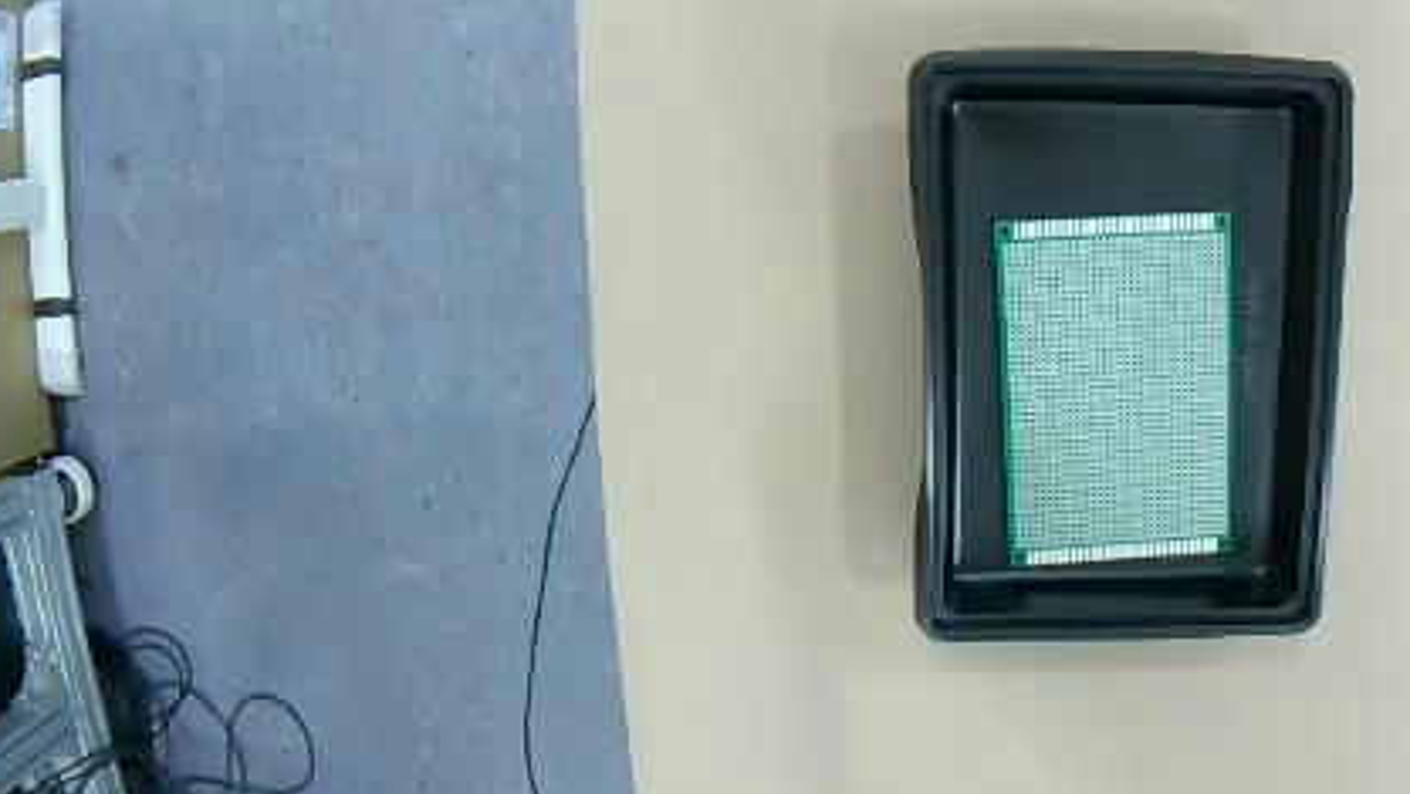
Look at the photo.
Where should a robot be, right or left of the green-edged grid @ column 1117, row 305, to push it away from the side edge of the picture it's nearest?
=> right
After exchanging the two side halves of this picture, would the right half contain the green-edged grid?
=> no
